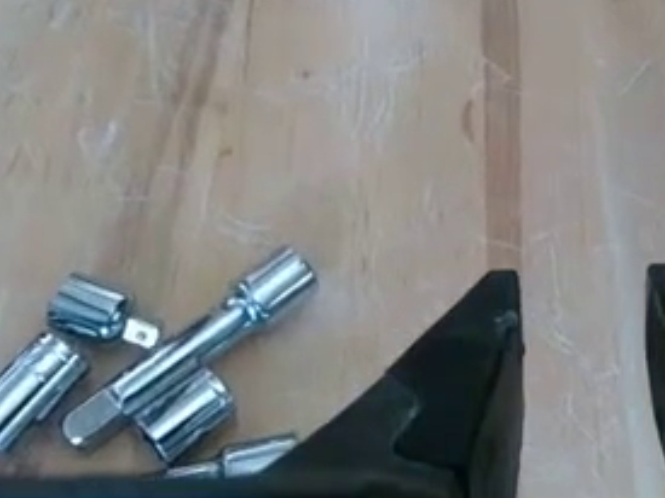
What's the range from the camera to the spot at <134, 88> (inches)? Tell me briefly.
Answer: About 10.4 inches.
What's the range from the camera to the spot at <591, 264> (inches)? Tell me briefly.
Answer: About 10.2 inches.
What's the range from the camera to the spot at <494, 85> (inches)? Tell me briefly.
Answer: About 11.4 inches.
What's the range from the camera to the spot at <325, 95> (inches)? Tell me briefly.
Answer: About 10.8 inches.
